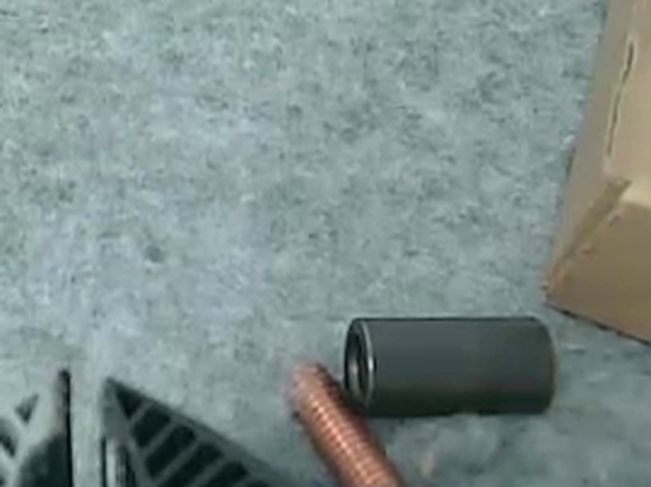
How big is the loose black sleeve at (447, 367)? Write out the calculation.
Actual size ≈ 3.6 cm
Edge pixels: (343, 370), (555, 364)
Size in the image = √((555 - 343)² + (370 - 364)²) = 212 px
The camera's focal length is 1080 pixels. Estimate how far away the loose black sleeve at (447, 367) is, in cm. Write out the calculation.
Depth = focal length × actual size / size in the image = 1080 × 3.6 / 212 = 18.3 cm
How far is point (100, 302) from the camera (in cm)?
20.7
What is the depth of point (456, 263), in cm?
21.3
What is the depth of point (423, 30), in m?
0.246
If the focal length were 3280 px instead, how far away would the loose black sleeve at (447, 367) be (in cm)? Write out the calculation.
Depth = focal length × actual size / size in the image = 3280 × 3.6 / 212 = 55.7 cm
